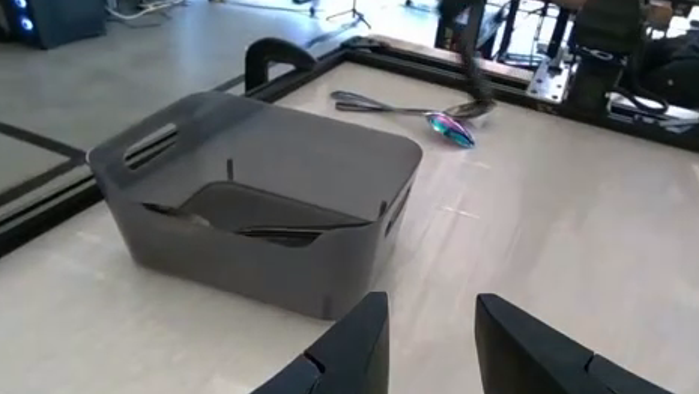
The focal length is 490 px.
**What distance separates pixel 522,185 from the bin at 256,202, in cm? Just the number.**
27.3

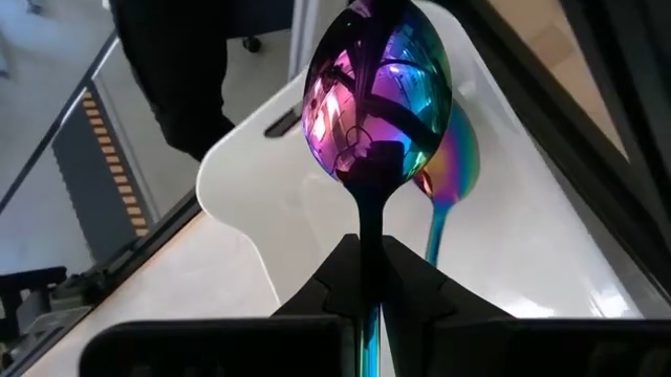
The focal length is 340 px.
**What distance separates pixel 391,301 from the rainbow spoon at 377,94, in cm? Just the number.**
5.2

